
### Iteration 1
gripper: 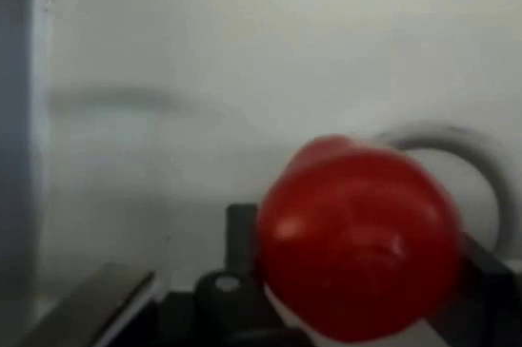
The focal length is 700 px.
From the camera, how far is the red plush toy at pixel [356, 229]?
That's 12.9 centimeters.

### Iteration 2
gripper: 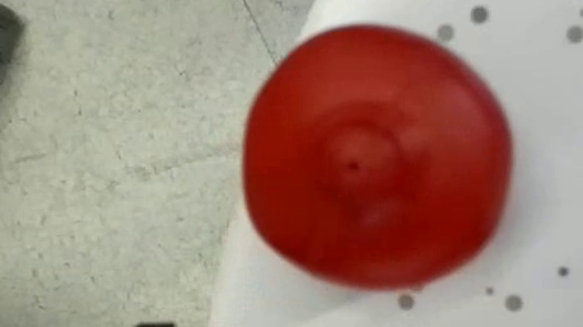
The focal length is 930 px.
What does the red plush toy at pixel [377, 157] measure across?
Something like 4.2 centimeters.
